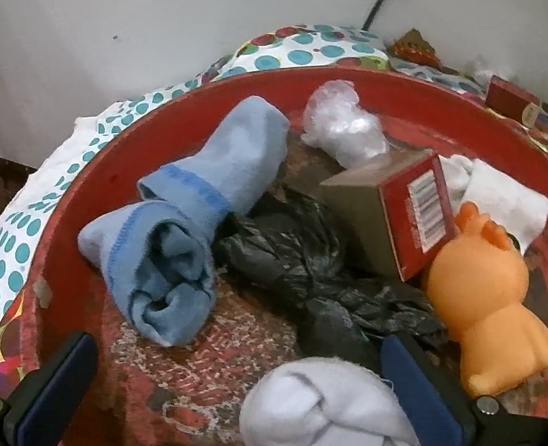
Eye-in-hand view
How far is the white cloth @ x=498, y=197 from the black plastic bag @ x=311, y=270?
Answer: 10.4 cm.
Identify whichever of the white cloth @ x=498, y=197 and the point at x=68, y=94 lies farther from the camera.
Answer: The point at x=68, y=94.
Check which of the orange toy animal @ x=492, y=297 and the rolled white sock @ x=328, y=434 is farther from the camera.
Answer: The orange toy animal.
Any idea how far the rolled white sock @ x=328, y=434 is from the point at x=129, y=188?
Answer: 18.0 cm.
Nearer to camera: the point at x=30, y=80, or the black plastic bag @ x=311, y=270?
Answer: The black plastic bag @ x=311, y=270.
